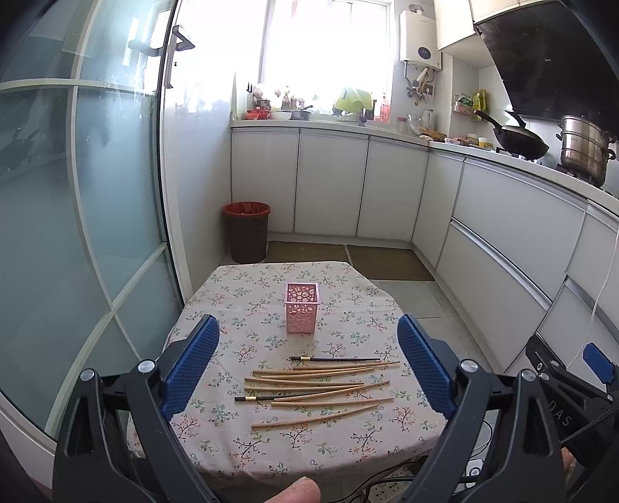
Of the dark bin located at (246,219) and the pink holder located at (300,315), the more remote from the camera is the dark bin.
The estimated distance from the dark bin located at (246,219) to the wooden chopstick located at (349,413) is 1005mm.
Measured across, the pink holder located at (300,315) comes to 70mm.
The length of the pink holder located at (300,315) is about 122mm.
